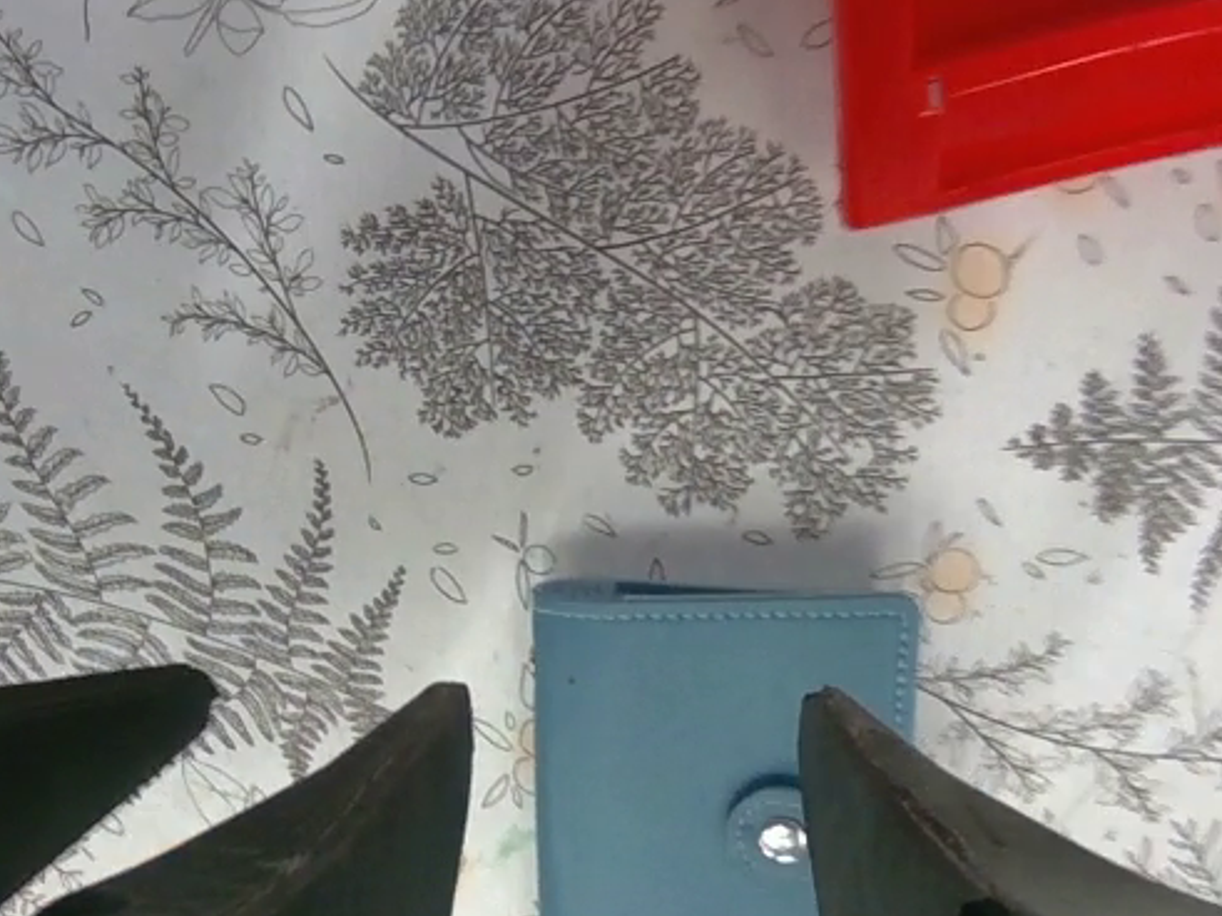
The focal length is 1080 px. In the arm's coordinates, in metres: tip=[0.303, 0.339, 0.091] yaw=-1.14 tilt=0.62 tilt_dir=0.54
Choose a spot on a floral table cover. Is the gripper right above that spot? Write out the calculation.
Floral table cover: pixel (73, 267)
Where the gripper would land: (664, 578)
Gap right in the image ≈ -0.121 m
Gap up in the image ≈ 0.063 m
Image right, in the arm's axes = (cos(yaw), sin(yaw)) = (cos(-1.14), sin(-1.14)) = (0.418, -0.909)
Image up, in the arm's axes = (-sin(yaw), cos(yaw)) = (0.909, 0.418)
Move = gap right × image right + gap up × image up = -0.121 × (0.418, -0.909) + 0.063 × (0.909, 0.418) = (0.007, 0.136) m
New position = tip + move = (0.303, 0.339) + (0.007, 0.136) = (0.310, 0.475) m
Distance to move = √(0.007² + 0.136²) = 0.136 m
Lined up (within 0.02 m)? 0.136 ≥ 0.02, so no
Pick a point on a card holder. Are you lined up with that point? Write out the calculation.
Card holder: pixel (698, 690)
Where the gripper would land: (664, 578)
Gap right in the image ≈ 0.007 m
Gap up in the image ≈ -0.020 m
Image right, in the arm's axes = (cos(yaw), sin(yaw)) = (cos(-1.14), sin(-1.14)) = (0.418, -0.909)
Image up, in the arm's axes = (-sin(yaw), cos(yaw)) = (0.909, 0.418)
Move = gap right × image right + gap up × image up = 0.007 × (0.418, -0.909) + (-0.020) × (0.909, 0.418) = (-0.015, -0.015) m
New position = tip + move = (0.303, 0.339) + (-0.015, -0.015) = (0.288, 0.324) m
Distance to move = √((-0.015)² + (-0.015)²) = 0.021 m
Lined up (within 0.02 m)? 0.021 ≥ 0.02, so no
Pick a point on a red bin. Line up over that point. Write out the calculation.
Red bin: pixel (1193, 70)
Where the gripper would land: (664, 578)
Gap right in the image ≈ 0.081 m
Gap up in the image ≈ 0.087 m
Image right, in the arm's axes = (cos(yaw), sin(yaw)) = (cos(-1.14), sin(-1.14)) = (0.418, -0.909)
Image up, in the arm's axes = (-sin(yaw), cos(yaw)) = (0.909, 0.418)
Move = gap right × image right + gap up × image up = 0.081 × (0.418, -0.909) + 0.087 × (0.909, 0.418) = (0.113, -0.037) m
New position = tip + move = (0.303, 0.339) + (0.113, -0.037) = (0.416, 0.302) m
Distance to move = √(0.113² + (-0.037)²) = 0.119 m
Lined up before moving (within 0.02 m)? 0.119 ≥ 0.02, so no
